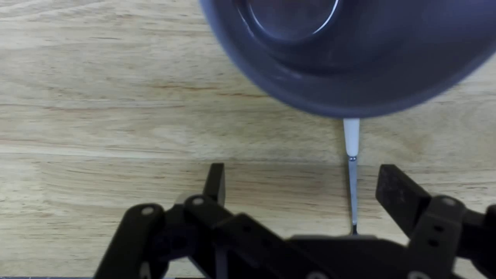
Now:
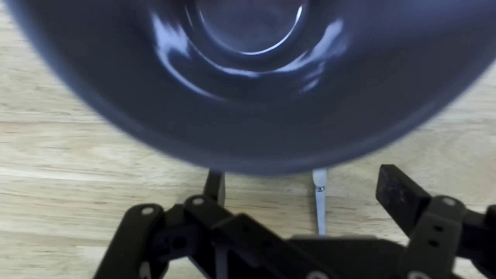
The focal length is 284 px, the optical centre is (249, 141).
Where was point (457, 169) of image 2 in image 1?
[476, 137]
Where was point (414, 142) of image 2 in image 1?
[437, 114]
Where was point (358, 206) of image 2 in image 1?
hidden
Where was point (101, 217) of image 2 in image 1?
[159, 190]
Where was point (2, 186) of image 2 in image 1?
[76, 165]
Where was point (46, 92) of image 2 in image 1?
[115, 81]
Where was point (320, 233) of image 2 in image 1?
[352, 199]
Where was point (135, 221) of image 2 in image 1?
on the gripper
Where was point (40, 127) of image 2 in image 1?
[109, 112]
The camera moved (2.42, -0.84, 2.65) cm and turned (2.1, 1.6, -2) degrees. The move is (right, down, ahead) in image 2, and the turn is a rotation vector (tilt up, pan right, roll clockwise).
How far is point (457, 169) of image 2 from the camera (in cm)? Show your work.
Match in image 1: (476, 137)
Lens distortion: small
Without the rotation = (476, 137) rotated by (-2.1, -1.6, 2) degrees = (463, 155)
Shift in y = 155 - 169 = -14 px
Pixels from centre = 155 - 141 = 14 px
Depth = (focal length * move down - pixels from centre * move ahead) / shift = (284 * (-0.84) - 14 * 2.65) / (-14) = (-238.56 - 37.1) / (-14) = -275.66 / (-14) = 19.7 cm
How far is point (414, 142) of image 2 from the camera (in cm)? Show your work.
Match in image 1: (437, 114)
Lens distortion: small
Without the rotation = (437, 114) rotated by (-2.1, -1.6, 2) degrees = (426, 131)
Shift in x = 426 - 414 = 12 px
Pixels from centre = 426 - 249 = 177 px
Depth = (focal length * move right - pixels from centre * move ahead) / shift = (284 * 2.42 - 177 * 2.65) / 12 = (687.28 - 469.05) / 12 = 218.23 / 12 = 18.2 cm
